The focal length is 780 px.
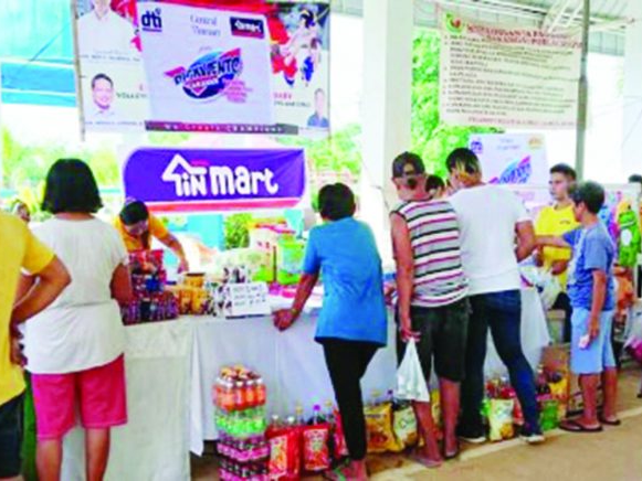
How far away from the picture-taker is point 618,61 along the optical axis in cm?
1291

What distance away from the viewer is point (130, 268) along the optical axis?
3.20 m

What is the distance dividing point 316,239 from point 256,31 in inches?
63.3

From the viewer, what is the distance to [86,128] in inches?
148

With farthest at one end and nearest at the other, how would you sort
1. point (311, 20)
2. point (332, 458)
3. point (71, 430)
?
point (311, 20) → point (332, 458) → point (71, 430)

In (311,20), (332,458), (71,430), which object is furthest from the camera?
(311,20)

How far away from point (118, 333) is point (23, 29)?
171cm

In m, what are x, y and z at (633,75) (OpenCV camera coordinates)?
(3.15, -1.66, 7.75)

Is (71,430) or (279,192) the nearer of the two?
(71,430)

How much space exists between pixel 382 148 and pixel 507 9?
5.46m

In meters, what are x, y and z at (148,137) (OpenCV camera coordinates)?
(-1.03, -0.62, 4.64)

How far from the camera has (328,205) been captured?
3.27 metres

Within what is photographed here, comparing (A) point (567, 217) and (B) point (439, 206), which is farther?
(A) point (567, 217)

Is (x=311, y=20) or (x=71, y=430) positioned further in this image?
(x=311, y=20)

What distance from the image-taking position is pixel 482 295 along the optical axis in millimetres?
3745

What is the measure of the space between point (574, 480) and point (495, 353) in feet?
3.12

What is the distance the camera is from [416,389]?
11.3 feet

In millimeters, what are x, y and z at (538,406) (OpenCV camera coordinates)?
(1142, 873, 4049)

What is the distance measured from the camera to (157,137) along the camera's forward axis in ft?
16.7

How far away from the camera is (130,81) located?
3.90m

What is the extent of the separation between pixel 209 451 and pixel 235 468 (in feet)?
1.69

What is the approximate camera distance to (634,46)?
775 cm

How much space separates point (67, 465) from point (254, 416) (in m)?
0.75
